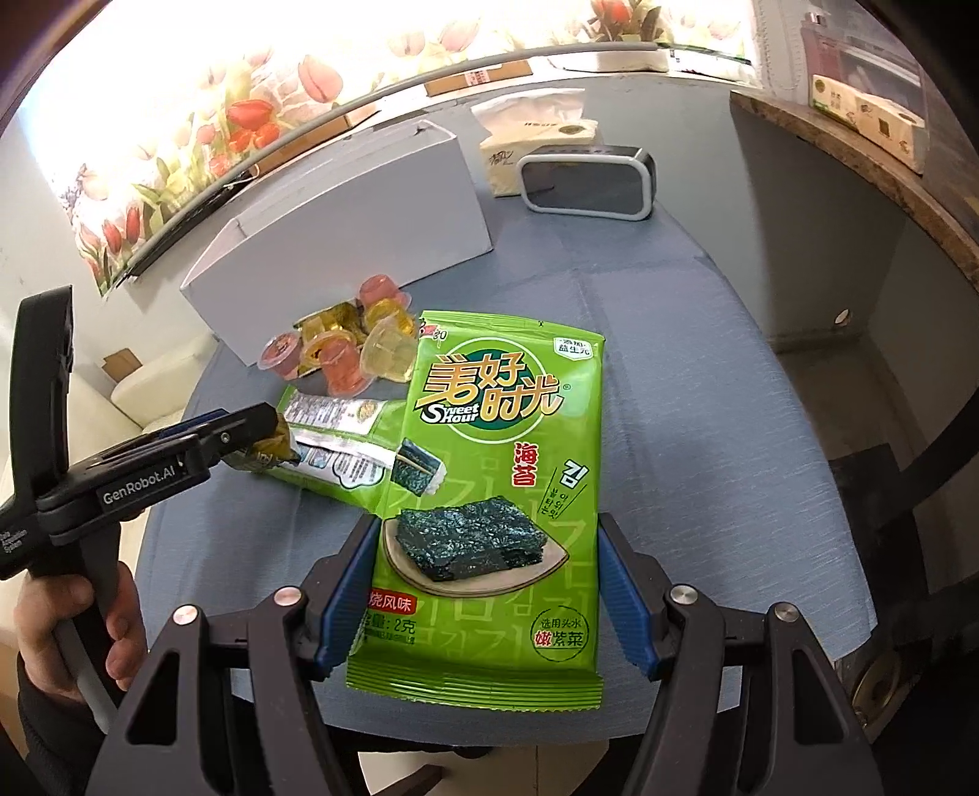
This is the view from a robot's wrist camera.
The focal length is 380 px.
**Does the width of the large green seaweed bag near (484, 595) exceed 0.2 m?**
nope

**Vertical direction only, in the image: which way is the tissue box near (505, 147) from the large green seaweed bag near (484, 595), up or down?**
up

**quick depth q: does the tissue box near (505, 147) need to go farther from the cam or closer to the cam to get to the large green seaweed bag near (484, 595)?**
closer

